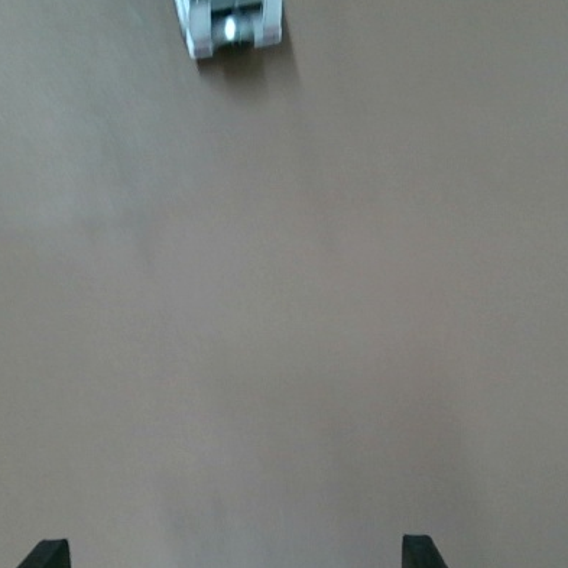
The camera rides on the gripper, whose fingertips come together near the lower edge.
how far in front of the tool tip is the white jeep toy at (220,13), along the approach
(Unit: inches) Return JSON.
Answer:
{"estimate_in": 6}
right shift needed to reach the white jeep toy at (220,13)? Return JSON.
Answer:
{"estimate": false}
